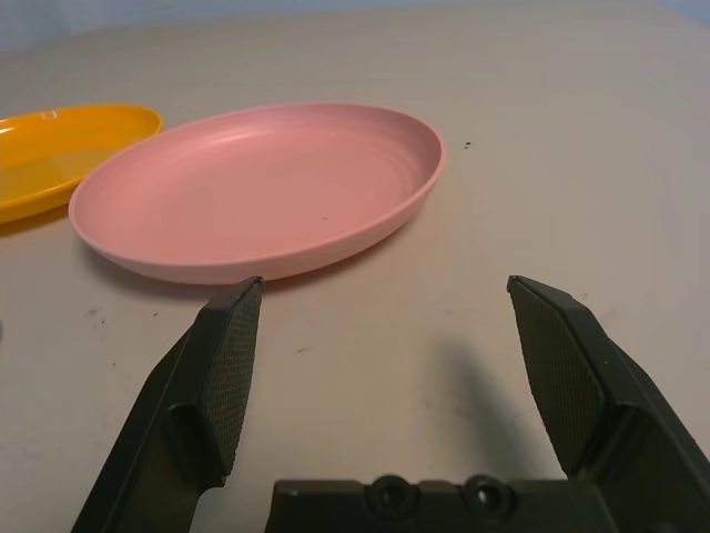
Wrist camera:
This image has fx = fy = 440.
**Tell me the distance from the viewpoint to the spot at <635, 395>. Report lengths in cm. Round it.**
8 cm.

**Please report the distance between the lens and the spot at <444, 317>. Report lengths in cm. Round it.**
17 cm.

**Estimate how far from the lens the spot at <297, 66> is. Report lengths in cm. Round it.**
45 cm.

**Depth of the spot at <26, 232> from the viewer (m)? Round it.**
0.25 m.

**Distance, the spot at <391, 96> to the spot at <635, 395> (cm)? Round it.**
33 cm.

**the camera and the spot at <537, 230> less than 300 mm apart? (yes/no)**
Yes.

